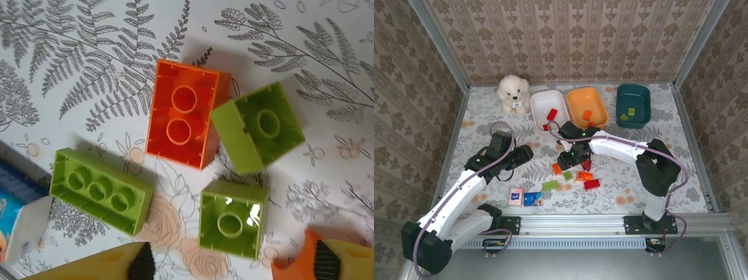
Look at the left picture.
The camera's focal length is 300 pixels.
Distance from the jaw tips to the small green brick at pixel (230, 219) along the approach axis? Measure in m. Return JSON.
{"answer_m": 0.051}
